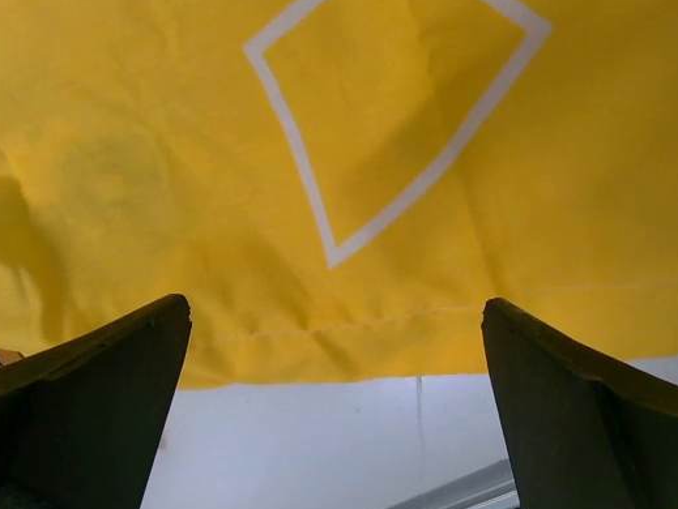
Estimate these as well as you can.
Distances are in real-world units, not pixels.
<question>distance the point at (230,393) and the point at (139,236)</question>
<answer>approximately 10.3 centimetres</answer>
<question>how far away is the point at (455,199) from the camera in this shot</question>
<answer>approximately 20.5 centimetres</answer>
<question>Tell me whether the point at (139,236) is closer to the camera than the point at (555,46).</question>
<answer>no</answer>
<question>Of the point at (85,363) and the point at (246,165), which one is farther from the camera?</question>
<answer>the point at (246,165)</answer>
